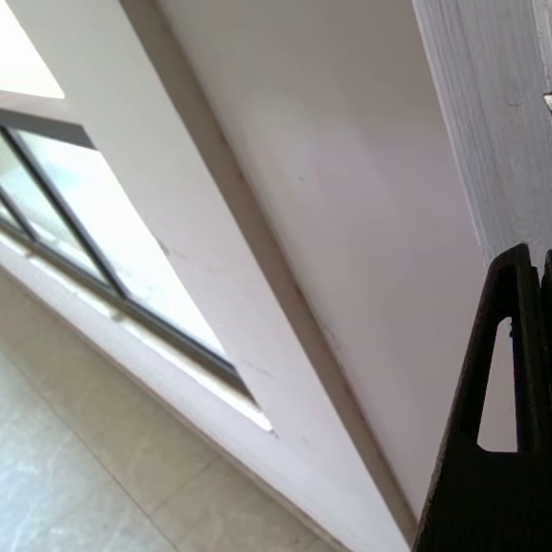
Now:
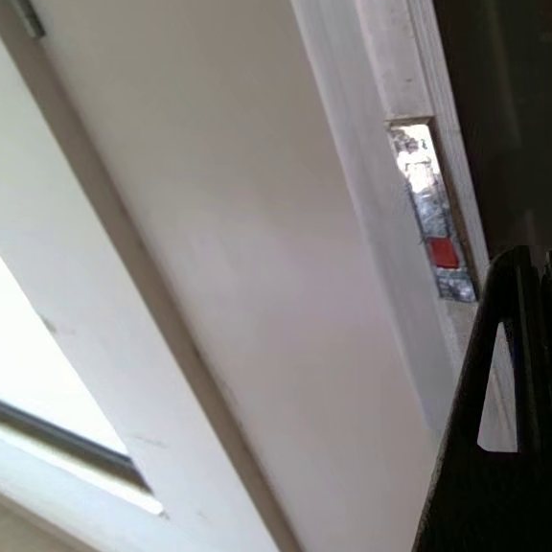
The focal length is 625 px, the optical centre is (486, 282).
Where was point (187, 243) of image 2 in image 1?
[285, 180]
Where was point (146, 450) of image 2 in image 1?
[255, 376]
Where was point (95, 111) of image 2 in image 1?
[185, 24]
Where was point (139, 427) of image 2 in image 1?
[248, 355]
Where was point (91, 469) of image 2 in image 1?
[211, 378]
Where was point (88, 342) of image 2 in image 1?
[198, 268]
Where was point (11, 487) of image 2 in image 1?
[150, 379]
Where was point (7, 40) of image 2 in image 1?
out of view
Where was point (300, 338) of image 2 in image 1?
[405, 297]
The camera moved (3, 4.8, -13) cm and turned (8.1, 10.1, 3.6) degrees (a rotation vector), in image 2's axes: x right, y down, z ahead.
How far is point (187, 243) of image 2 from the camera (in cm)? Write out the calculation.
In image 1: (285, 180)
Lens distortion: small
Corrected for the turn = (285, 180) rotated by (-8.1, -10.1, -3.6) degrees = (154, 282)
Parallax in y = 282 - 243 = 39 px
Pixels from centre = 282 - 282 = 0 px
Depth = (focal length * move down - pixels from centre * move ahead) / parallax = (625 * 4.8 - 0 * (-13)) / 39 = (3000 - 0) / 39 = 3000 / 39 = 76.9 cm
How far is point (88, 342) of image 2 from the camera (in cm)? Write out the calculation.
In image 1: (198, 268)
Lens distortion: small
Corrected for the turn = (198, 268) rotated by (-8.1, -10.1, -3.6) degrees = (50, 384)
Parallax in y = 384 - 342 = 42 px
Pixels from centre = 384 - 282 = 102 px
Depth = (focal length * move down - pixels from centre * move ahead) / parallax = (625 * 4.8 - 102 * (-13)) / 42 = (3000 - (-1326)) / 42 = 4326 / 42 = 103.0 cm
